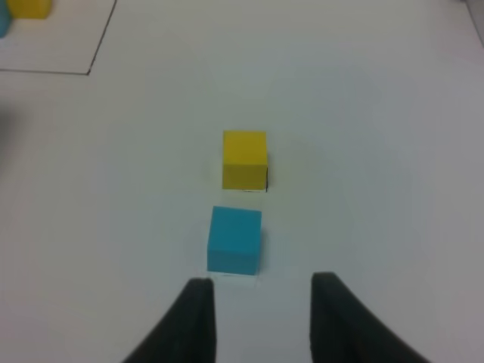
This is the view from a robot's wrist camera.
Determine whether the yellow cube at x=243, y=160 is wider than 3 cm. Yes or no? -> yes
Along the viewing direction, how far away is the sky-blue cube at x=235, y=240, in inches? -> approx. 14.4 in
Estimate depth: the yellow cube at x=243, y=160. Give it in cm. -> approx. 41.3 cm
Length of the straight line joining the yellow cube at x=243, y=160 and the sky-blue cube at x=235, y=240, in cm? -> approx. 8.1 cm
